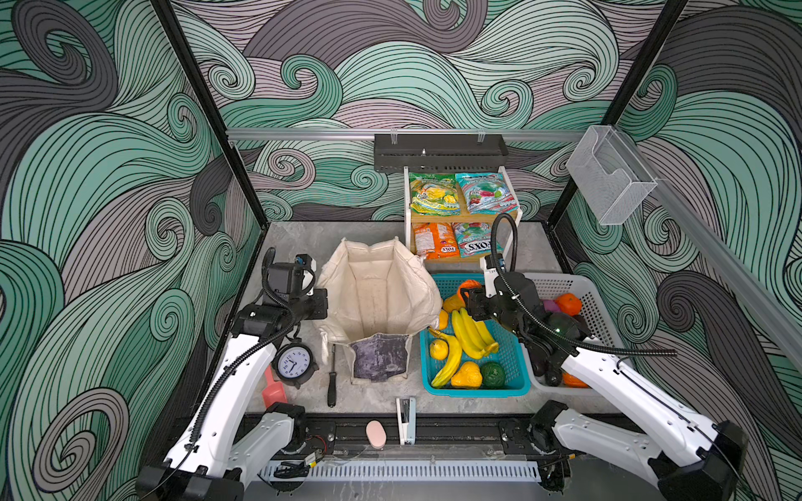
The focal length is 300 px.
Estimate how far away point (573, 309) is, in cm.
92.7
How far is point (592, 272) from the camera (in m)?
1.042
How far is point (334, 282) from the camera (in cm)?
79.8
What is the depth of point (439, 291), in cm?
77.1
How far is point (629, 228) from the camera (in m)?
0.879
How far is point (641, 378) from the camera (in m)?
0.451
